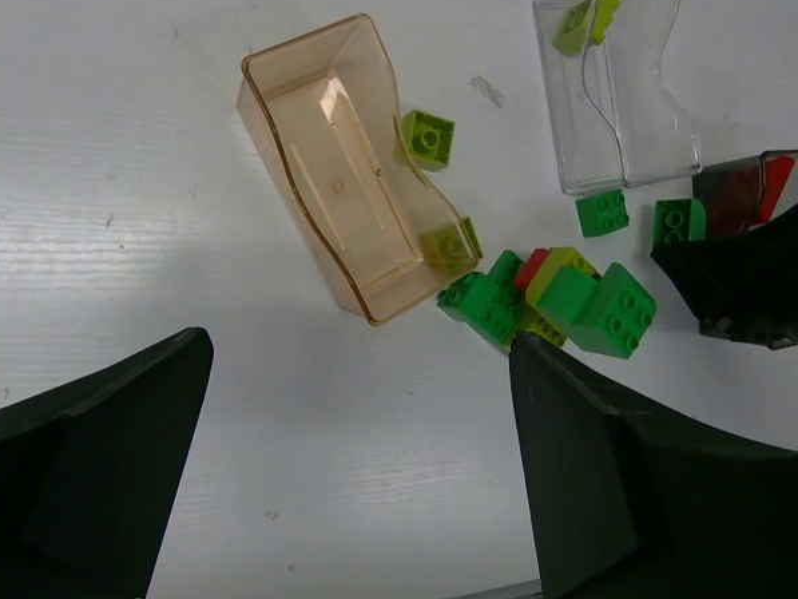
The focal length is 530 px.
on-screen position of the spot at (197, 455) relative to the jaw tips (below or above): Below
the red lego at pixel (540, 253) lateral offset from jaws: Right: 12 centimeters
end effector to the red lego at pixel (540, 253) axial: 16 centimeters
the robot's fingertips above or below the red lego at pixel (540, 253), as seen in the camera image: Below
